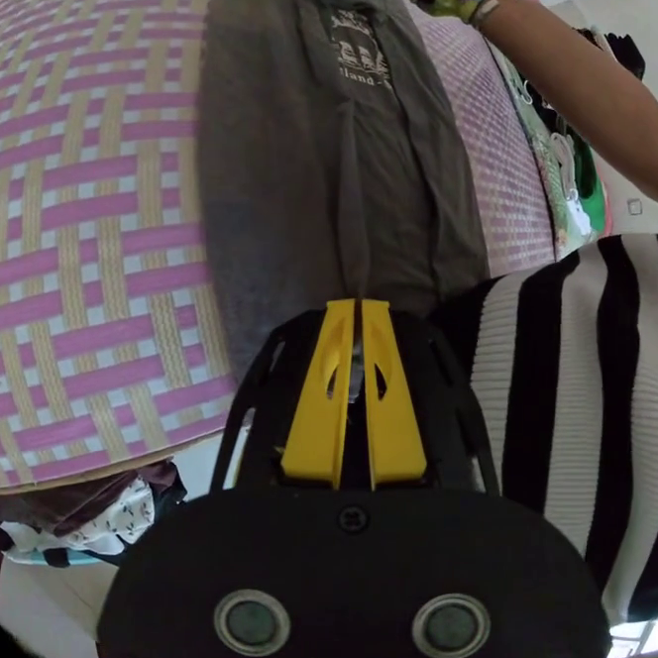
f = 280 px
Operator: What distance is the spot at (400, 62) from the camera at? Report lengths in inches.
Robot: 9.4 inches
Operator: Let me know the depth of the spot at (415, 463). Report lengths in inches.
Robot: 2.5 inches
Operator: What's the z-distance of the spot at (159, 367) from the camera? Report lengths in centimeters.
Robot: 15.6 centimeters
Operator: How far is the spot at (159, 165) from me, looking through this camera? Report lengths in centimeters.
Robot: 14.2 centimeters
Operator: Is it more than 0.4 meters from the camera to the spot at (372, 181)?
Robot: No
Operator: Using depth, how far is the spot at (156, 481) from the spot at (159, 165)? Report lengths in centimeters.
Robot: 52.0 centimeters
